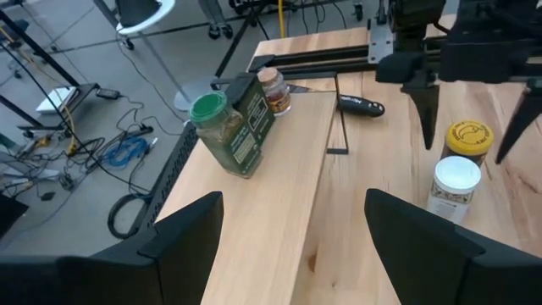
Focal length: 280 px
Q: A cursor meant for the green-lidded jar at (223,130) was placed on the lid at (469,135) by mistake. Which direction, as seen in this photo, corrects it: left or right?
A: left
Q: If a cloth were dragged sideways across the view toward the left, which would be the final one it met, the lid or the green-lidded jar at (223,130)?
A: the green-lidded jar
